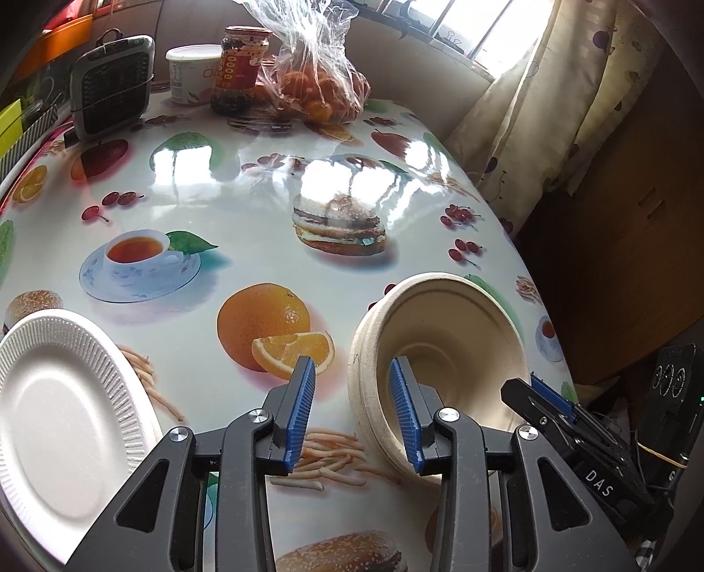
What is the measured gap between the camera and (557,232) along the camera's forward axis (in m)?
0.746

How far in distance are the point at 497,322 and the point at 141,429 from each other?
0.229m

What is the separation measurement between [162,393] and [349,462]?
12.6cm

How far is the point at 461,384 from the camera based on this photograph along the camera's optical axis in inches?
7.18

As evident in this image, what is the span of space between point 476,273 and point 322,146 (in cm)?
25.4

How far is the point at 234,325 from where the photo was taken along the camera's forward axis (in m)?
0.168

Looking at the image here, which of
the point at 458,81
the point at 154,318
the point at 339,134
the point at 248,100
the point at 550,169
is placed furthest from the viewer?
the point at 458,81

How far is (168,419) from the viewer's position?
0.121 metres

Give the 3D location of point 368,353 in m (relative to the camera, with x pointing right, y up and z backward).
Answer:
(0.009, -0.027, -0.122)

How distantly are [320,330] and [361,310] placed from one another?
0.128ft

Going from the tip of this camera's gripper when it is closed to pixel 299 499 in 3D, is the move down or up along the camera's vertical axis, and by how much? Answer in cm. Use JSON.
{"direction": "down", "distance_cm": 8.9}

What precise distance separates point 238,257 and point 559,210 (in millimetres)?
1036

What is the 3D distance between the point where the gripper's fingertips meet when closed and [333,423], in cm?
5.8

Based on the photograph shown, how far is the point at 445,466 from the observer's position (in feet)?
0.200

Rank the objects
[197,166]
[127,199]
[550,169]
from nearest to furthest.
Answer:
1. [127,199]
2. [197,166]
3. [550,169]

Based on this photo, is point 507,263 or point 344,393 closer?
point 344,393

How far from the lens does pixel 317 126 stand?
34.6 centimetres

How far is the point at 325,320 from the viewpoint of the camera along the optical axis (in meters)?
0.196

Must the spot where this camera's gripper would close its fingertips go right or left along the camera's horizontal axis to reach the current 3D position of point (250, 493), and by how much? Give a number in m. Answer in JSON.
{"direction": "left", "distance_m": 0.023}

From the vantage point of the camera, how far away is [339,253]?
0.233m

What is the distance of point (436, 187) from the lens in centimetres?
36.4

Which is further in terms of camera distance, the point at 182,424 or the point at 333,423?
the point at 333,423

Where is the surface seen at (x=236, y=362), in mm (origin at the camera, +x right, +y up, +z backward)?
(-72, -42, -157)

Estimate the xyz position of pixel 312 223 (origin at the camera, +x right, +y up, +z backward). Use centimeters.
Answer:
(-3.4, 6.6, -23.9)

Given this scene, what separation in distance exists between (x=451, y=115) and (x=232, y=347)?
801mm

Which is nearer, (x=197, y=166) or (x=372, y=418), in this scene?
(x=372, y=418)

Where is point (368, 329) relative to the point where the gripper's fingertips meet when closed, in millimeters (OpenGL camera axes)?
(9, 18, -1)
